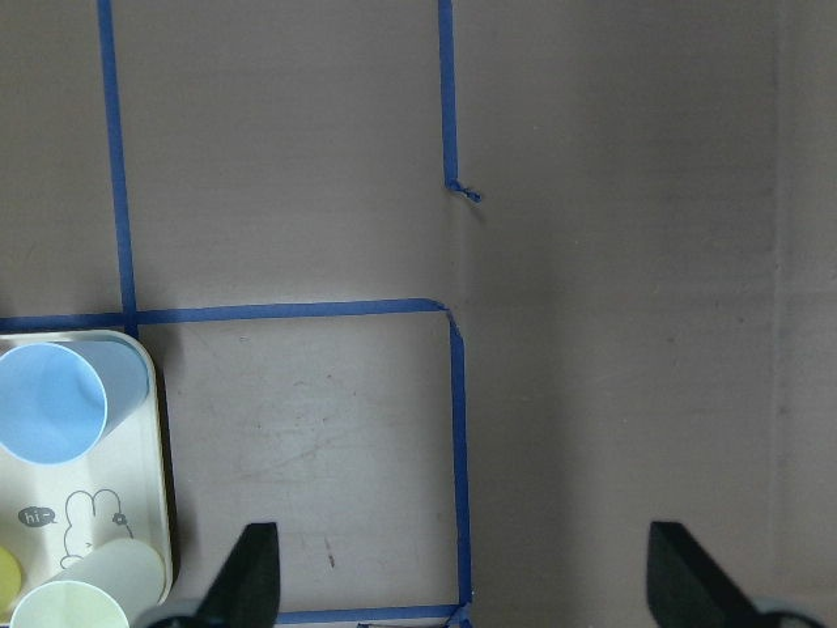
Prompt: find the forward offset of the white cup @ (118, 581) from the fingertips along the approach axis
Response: 22.2 centimetres

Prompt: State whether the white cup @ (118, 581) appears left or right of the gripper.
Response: Left

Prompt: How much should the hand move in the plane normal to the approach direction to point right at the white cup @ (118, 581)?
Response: Left: 21.4 centimetres; down: 14.3 centimetres

